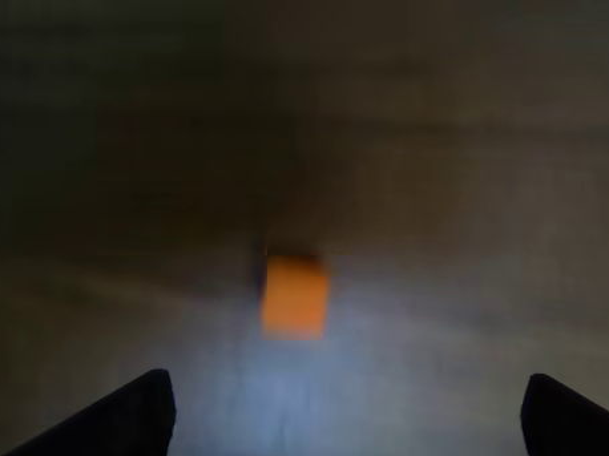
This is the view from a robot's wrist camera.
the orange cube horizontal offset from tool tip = left 1.0in
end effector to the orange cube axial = 3.0in
